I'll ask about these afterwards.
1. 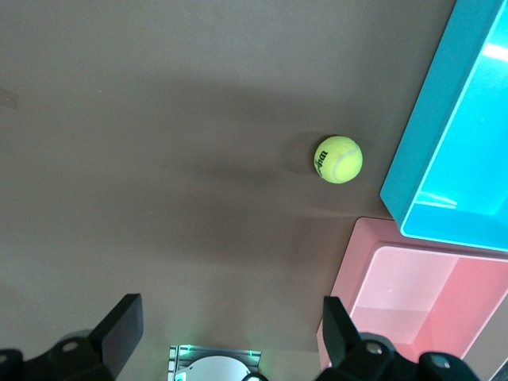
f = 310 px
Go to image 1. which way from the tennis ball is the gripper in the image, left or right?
Left.

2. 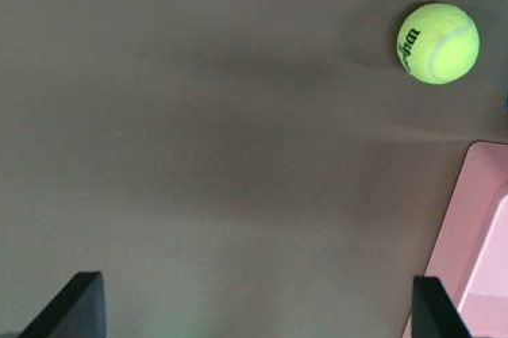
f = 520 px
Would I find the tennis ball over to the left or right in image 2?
Right.

